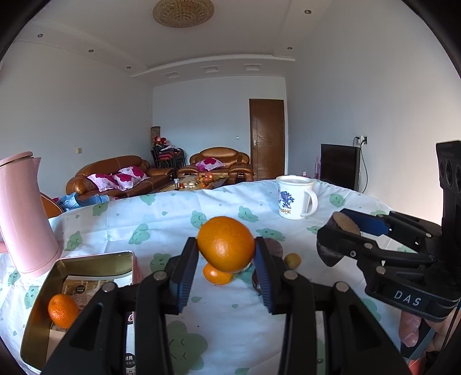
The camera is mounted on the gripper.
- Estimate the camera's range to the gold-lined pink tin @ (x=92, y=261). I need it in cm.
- Looks like 19.8 cm.
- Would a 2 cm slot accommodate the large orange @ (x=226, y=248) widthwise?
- No
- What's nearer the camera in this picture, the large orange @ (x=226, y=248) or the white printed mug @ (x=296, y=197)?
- It looks like the large orange is nearer.
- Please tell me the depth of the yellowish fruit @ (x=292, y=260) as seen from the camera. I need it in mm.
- About 241 mm from the camera.
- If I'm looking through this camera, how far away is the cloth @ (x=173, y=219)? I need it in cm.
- Maybe 40.5 cm.
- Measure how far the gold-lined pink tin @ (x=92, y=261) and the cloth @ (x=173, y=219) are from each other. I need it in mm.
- They're about 225 mm apart.
